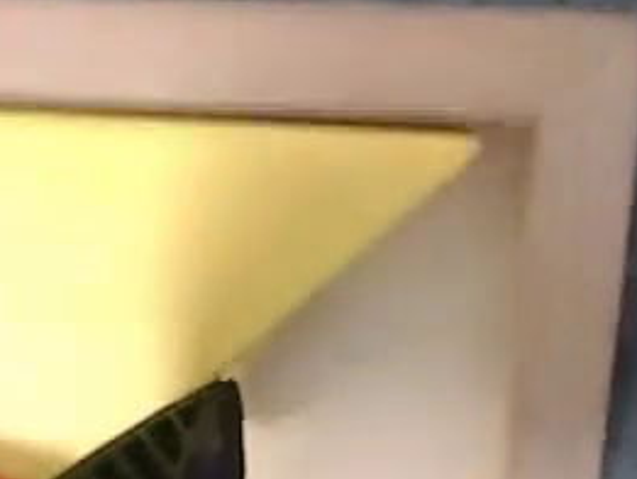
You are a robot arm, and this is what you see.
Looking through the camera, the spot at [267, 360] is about 0.13 m away.
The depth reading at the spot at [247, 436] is 0.13 m.
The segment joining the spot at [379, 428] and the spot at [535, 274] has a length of 0.03 m.
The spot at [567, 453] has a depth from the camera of 0.12 m.
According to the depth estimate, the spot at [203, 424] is 0.11 m from the camera.
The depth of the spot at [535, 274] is 0.12 m.
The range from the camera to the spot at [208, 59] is 0.11 m.
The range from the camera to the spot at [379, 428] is 0.13 m.
